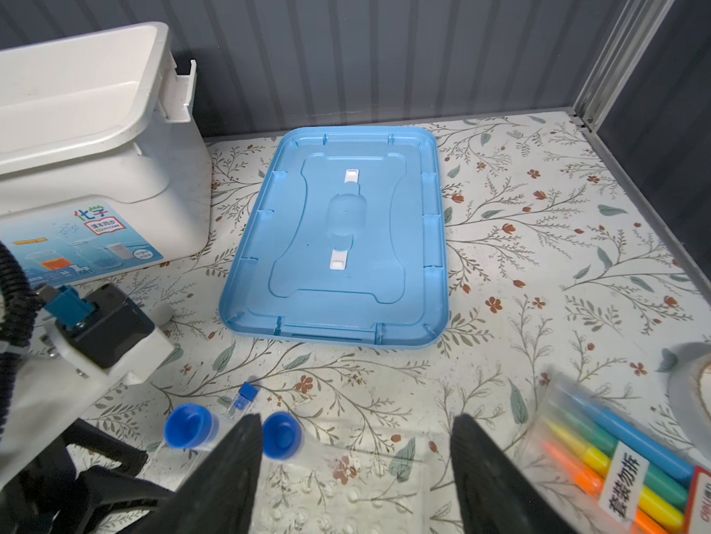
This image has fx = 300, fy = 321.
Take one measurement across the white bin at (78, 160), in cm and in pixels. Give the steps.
Actual size ≈ 26.5 cm
Opposite edges: (53, 41), (98, 278)
Size in pixels = sqrt((98 - 53)^2 + (278 - 41)^2) = 241 px
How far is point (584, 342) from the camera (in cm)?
28.9
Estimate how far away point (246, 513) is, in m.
0.08
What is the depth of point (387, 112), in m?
0.54
